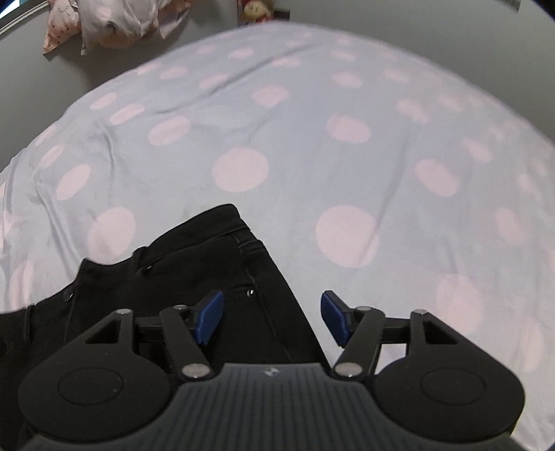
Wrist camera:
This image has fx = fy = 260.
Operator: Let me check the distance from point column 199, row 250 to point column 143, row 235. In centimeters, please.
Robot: 9.5cm
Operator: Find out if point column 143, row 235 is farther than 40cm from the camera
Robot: no
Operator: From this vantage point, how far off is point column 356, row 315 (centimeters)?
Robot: 9.1cm
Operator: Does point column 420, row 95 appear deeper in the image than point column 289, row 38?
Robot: no
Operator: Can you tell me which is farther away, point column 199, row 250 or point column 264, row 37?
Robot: point column 264, row 37
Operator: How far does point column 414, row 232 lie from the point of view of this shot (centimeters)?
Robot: 24.9cm
